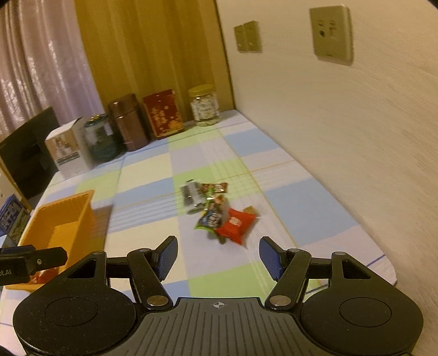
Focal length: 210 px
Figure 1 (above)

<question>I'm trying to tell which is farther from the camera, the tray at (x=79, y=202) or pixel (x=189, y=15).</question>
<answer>Pixel (x=189, y=15).</answer>
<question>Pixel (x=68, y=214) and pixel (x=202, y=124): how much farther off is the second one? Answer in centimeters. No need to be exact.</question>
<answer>30 cm.</answer>
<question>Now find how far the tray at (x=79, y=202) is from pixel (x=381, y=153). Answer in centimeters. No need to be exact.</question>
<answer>62 cm.</answer>
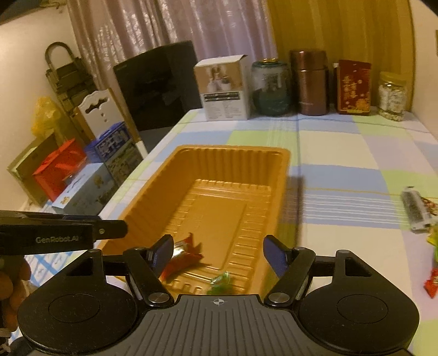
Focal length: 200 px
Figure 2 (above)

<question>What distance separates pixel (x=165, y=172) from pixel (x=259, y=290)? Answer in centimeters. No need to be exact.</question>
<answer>25 cm.</answer>
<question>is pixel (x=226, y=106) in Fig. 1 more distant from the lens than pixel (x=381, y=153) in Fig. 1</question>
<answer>Yes.</answer>
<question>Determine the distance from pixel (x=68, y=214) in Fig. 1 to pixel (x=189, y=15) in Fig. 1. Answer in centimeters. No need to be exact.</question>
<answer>76 cm.</answer>
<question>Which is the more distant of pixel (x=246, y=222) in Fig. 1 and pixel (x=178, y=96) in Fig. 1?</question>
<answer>Pixel (x=178, y=96) in Fig. 1.</answer>
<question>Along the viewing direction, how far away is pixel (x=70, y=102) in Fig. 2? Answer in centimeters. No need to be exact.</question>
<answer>148 cm.</answer>
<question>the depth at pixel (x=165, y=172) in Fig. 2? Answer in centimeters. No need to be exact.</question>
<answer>35 cm.</answer>
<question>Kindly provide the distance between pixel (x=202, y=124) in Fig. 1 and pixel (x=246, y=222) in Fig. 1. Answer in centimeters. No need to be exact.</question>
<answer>50 cm.</answer>
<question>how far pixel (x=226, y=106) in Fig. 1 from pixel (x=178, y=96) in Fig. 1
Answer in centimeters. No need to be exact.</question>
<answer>20 cm.</answer>
